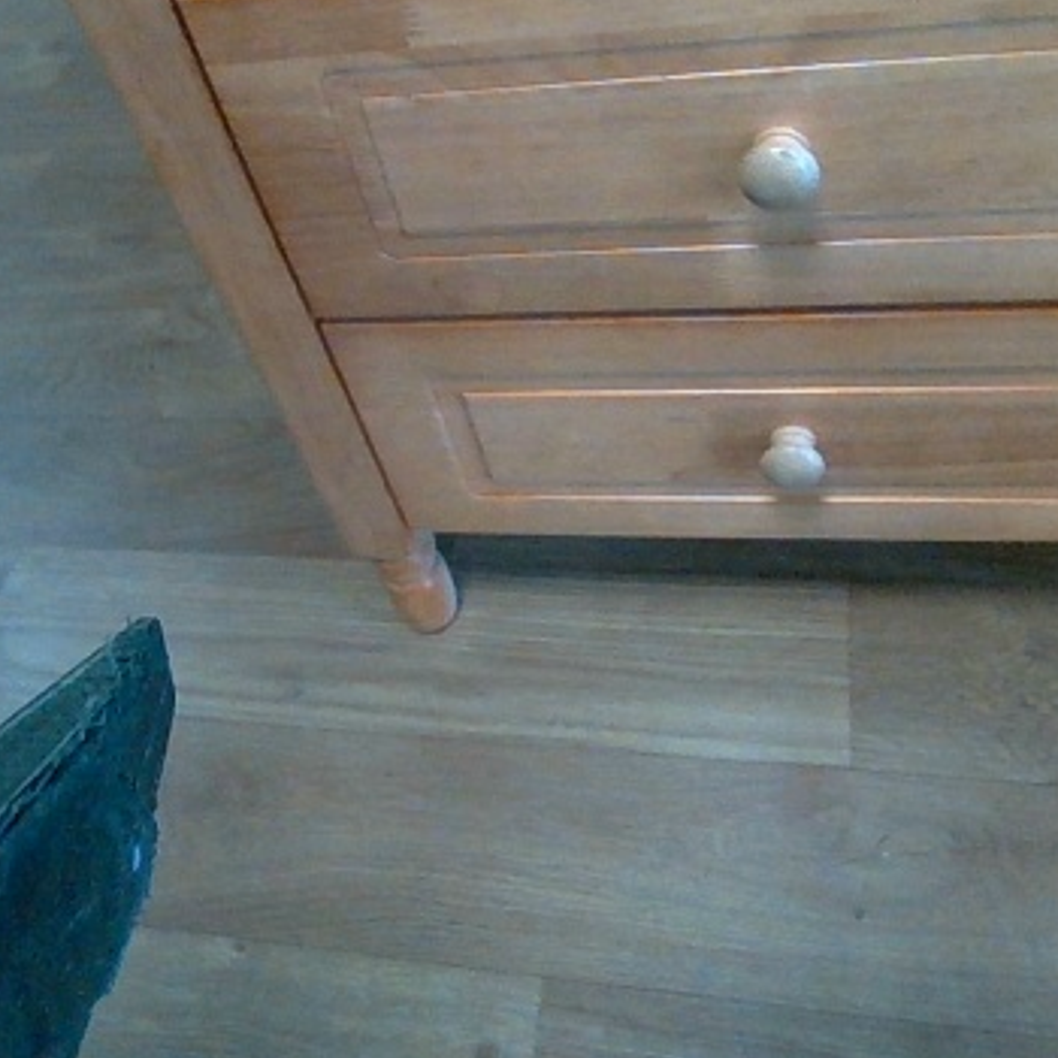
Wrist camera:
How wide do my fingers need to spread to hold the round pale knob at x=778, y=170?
0.023 m
